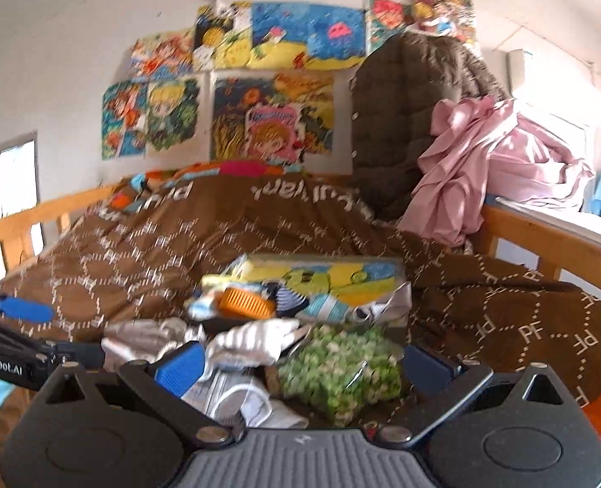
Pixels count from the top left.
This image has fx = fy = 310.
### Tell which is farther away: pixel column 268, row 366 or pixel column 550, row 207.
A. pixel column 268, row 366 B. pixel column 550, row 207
B

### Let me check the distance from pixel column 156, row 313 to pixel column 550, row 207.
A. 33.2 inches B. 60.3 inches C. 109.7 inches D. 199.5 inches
A

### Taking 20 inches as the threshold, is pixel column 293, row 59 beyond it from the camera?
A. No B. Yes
B

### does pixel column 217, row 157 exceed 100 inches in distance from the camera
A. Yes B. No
B

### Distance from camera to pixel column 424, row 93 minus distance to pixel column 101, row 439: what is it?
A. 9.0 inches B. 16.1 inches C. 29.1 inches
C

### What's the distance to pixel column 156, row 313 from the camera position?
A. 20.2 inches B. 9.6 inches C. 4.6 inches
A

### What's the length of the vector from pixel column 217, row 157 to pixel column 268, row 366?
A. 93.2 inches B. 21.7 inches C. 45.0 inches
C

